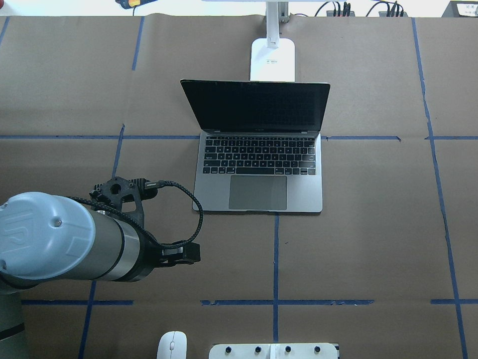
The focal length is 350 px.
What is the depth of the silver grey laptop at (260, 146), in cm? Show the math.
Endpoints: (198, 146), (321, 146)
True span ≈ 31.3 cm
Apparent span = 321 - 198 = 123 px
Depth = focal length * true span / apparent span = 350 * 31.3 / 123 = 89.1 cm
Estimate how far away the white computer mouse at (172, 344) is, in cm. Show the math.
Endpoints: (158, 344), (186, 344)
True span ≈ 5.6 cm
Apparent span = 186 - 158 = 28 px
Depth = focal length * true span / apparent span = 350 * 5.6 / 28 = 70.0 cm
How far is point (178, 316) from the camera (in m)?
0.742
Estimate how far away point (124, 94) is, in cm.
93.7
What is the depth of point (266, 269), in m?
0.783
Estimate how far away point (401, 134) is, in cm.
90.2
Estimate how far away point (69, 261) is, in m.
0.320
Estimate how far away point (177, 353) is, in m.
0.697
